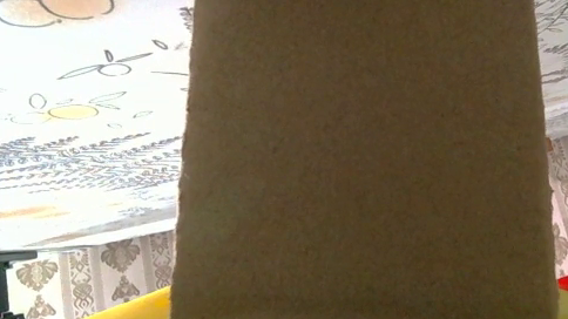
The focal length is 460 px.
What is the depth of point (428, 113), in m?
0.07
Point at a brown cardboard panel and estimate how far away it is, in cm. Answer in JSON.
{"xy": [360, 188], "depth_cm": 6.4}
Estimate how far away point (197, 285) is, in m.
0.06
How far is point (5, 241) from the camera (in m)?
0.41
